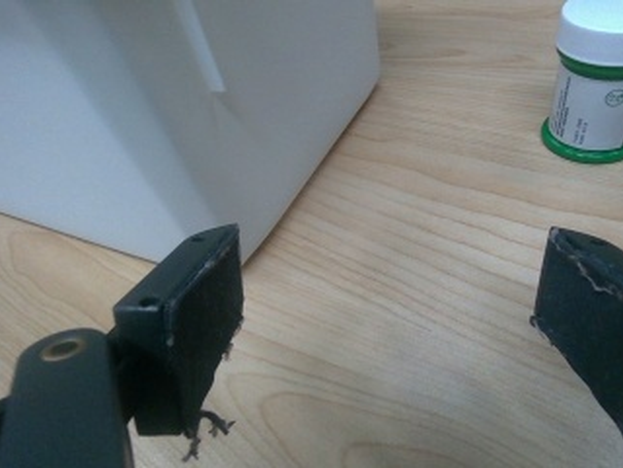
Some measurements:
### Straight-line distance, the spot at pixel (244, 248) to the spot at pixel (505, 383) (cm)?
9.9 centimetres

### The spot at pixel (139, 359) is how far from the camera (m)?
0.068 metres

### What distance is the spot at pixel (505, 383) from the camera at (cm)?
11.6 centimetres

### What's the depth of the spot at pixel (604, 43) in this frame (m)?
0.132 metres

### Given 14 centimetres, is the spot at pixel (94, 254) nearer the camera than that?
no

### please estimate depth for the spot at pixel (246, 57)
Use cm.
13.8 centimetres

